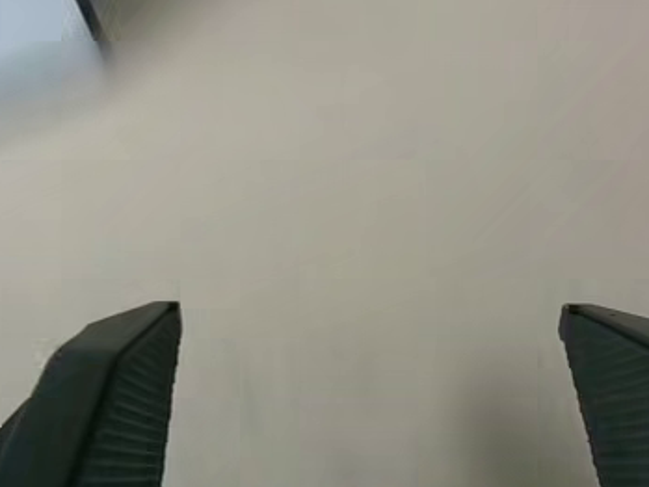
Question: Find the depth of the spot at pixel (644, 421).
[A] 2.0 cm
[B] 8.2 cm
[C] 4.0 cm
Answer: B

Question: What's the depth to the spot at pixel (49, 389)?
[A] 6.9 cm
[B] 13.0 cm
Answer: A

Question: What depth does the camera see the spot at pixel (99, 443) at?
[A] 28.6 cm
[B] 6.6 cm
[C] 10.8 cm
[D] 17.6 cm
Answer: B

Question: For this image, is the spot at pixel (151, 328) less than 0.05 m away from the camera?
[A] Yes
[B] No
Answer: B

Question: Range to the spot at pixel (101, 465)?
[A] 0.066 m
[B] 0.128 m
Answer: A

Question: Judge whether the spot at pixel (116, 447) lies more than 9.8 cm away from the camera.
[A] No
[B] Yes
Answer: A

